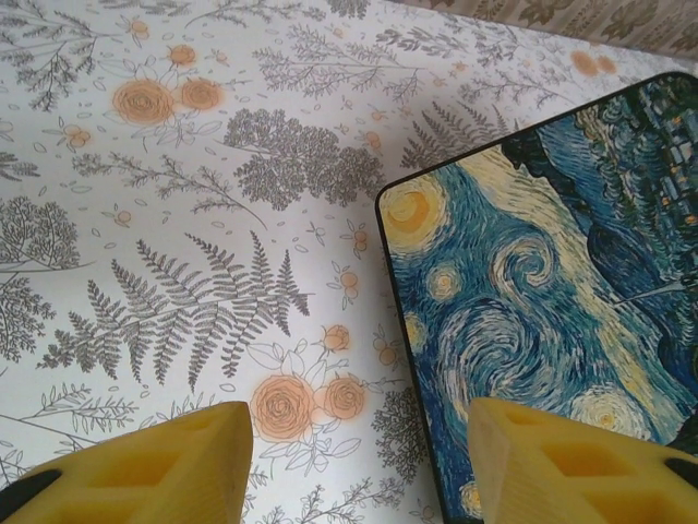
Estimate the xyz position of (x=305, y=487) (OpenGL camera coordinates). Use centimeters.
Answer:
(-2.8, -13.6, -25.5)

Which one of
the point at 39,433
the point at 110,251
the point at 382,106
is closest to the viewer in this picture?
the point at 39,433

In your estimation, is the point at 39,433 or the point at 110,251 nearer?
the point at 39,433

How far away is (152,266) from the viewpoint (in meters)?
0.271

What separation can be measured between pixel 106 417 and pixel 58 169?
16.1cm

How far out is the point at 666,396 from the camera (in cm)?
18.7

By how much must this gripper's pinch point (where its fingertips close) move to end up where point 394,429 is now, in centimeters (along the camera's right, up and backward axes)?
(2.6, -7.8, -19.1)

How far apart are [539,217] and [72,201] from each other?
28.2 centimetres

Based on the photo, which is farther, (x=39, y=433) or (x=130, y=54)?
(x=130, y=54)

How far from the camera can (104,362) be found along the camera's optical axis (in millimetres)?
244

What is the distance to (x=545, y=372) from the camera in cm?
21.2

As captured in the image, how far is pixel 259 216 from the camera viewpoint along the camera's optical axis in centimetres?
30.7

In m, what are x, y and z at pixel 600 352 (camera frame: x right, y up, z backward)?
(0.119, -0.043, -0.202)

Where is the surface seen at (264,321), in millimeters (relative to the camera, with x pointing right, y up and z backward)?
(-59, -39, -282)

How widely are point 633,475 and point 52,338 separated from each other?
277mm

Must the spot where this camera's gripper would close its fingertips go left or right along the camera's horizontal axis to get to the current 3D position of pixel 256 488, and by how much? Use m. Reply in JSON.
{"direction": "left", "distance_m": 0.058}

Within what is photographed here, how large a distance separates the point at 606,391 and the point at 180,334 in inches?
9.30

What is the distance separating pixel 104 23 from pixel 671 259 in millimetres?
403

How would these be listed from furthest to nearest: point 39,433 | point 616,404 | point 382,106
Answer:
1. point 382,106
2. point 39,433
3. point 616,404

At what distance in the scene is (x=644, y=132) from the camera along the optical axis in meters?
0.207

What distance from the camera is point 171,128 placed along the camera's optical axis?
0.309m

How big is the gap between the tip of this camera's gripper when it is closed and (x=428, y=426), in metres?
0.158

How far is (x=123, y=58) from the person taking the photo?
0.317 meters

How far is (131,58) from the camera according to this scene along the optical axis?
1.047 feet

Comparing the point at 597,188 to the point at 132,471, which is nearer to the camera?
the point at 132,471

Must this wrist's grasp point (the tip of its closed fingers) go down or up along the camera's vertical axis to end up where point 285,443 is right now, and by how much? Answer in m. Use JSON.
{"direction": "down", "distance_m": 0.077}

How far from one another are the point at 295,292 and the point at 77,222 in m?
0.144
